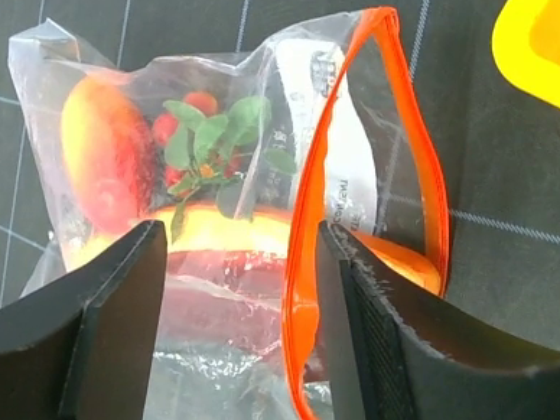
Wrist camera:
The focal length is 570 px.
Between the spot at [111, 32] and the spot at [443, 293], the more distant from the lens is the spot at [111, 32].
Between the spot at [215, 19] and the spot at [401, 163], the more distant from the lens is the spot at [215, 19].
Relative to the camera, the spot at [466, 93] sits at a depth of 259 mm.
The photo places the spot at [422, 48] at a depth of 269 mm.
